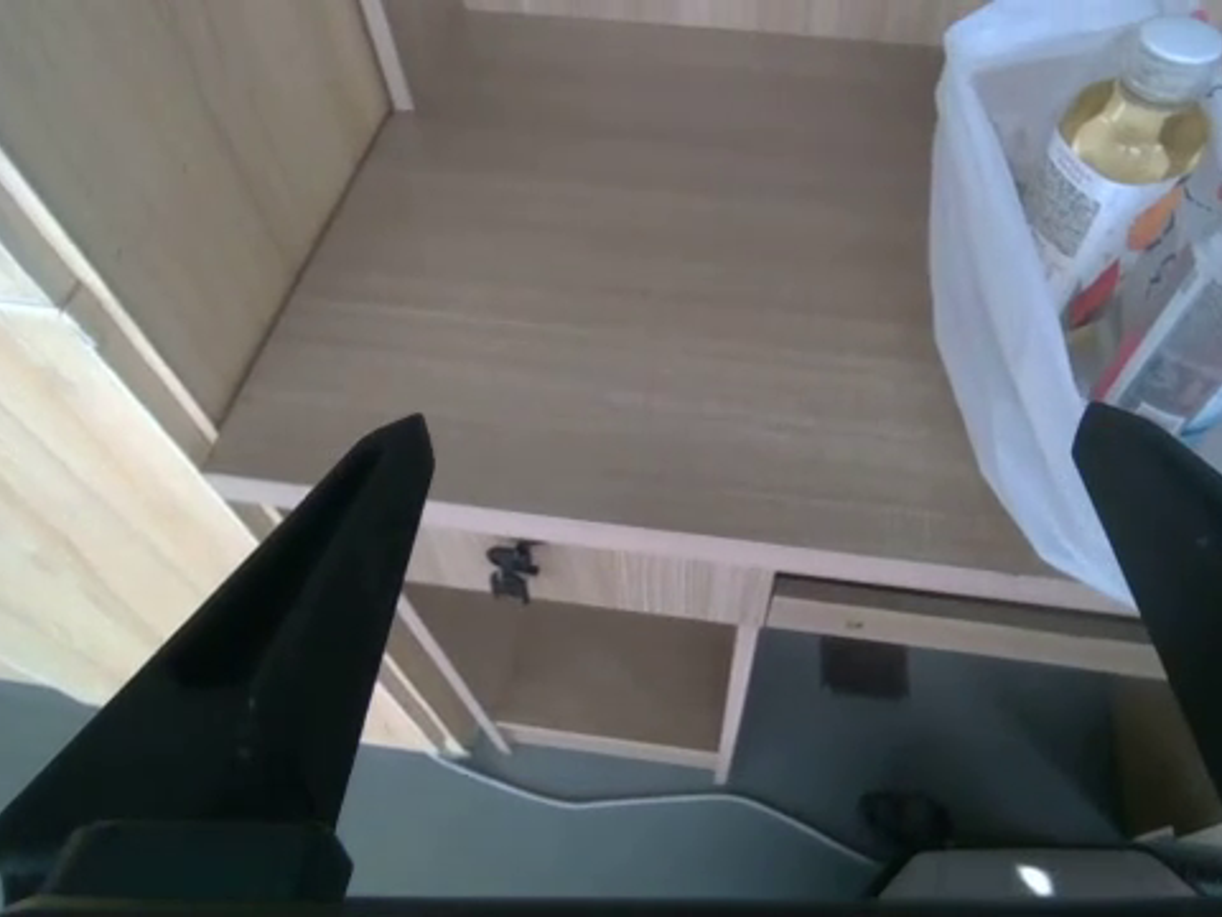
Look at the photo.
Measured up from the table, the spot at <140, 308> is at 3 inches.
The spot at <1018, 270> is 4 inches above the table.
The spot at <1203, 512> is 12 inches above the table.
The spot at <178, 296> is 3 inches above the table.
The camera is 15 inches above the table.
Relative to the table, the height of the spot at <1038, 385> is 3 inches.
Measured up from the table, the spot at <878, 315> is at 0 inches.
